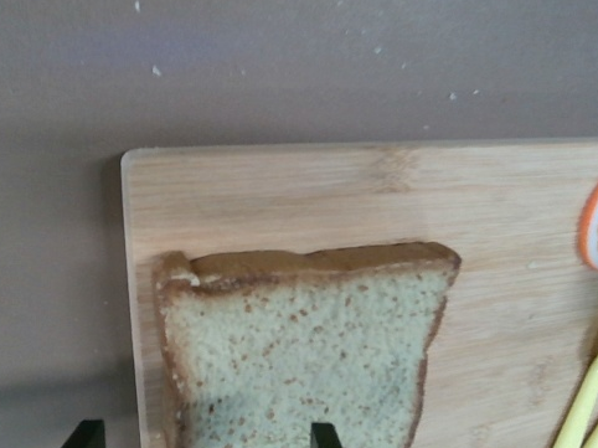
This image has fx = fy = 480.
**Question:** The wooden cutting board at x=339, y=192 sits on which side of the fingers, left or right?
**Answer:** The answer is right.

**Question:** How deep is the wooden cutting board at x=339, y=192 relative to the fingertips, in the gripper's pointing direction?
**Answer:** Roughly 0.022 m ahead of the tips.

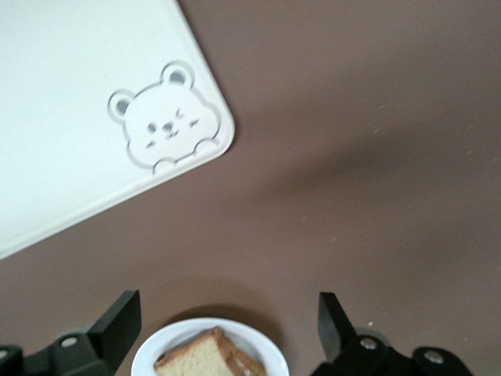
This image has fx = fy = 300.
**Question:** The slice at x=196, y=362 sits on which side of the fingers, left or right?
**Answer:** The answer is left.

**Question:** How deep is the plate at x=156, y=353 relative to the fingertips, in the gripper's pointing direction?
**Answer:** Roughly 0.244 m ahead of the tips.

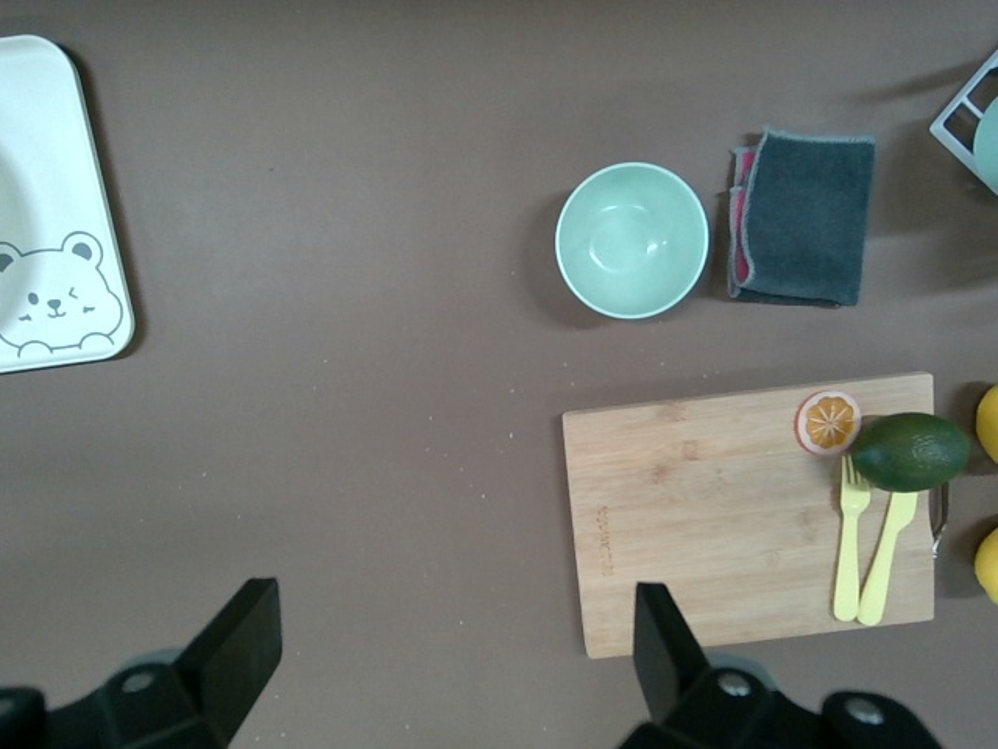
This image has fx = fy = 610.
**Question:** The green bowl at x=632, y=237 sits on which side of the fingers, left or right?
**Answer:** The answer is right.

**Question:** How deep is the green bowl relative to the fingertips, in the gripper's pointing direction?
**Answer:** Roughly 0.357 m ahead of the tips.

